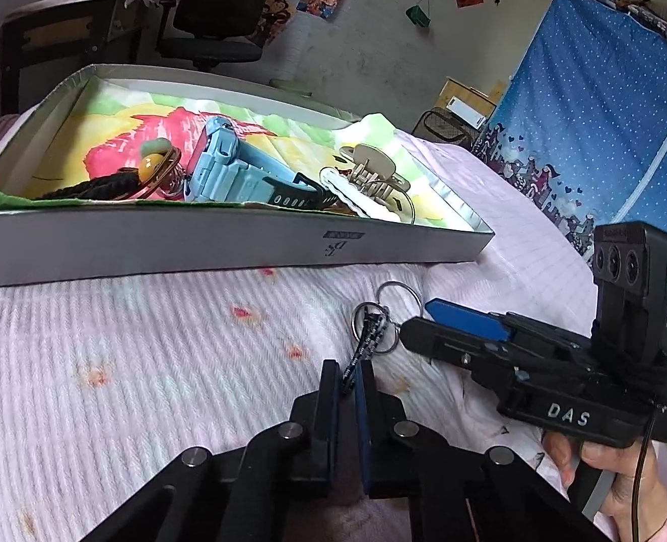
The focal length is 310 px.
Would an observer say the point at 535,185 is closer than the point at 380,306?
No

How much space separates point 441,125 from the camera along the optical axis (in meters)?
1.428

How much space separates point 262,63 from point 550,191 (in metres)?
1.822

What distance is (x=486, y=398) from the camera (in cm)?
14.0

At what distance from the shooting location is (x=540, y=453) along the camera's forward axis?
4.68 inches

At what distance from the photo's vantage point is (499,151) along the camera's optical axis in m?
1.205

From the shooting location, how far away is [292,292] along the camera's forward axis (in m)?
0.137

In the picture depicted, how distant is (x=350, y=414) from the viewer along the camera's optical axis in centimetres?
10.2

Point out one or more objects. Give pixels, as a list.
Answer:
- keyring cord (369,342)

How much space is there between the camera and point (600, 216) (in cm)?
81.8

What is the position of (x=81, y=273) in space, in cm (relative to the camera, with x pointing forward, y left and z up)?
(9.0, 9.6, 0.1)

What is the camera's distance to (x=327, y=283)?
15.3cm

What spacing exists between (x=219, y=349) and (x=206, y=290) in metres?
0.028

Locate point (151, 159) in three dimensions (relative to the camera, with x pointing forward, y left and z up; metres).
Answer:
(0.135, 0.096, 0.059)

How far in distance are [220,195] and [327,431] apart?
0.109 m

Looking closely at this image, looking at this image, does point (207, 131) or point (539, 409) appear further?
point (207, 131)

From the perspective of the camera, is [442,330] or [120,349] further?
[442,330]

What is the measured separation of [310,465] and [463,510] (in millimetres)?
38
